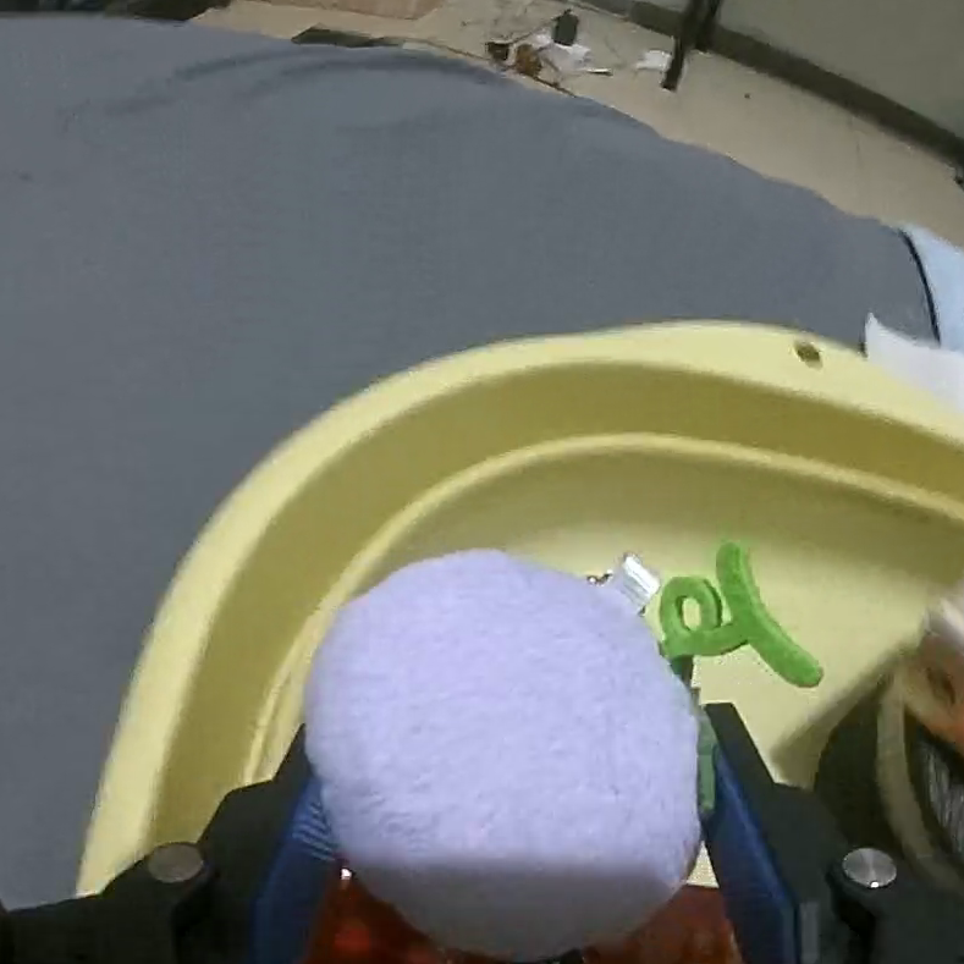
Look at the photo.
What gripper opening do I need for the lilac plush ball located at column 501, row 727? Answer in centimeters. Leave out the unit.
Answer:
5.2
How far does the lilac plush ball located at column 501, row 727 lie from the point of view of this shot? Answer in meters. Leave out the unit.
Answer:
0.094
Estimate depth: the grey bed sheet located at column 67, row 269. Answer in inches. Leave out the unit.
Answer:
7.1
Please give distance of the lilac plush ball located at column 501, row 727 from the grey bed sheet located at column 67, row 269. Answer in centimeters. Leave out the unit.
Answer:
18.7
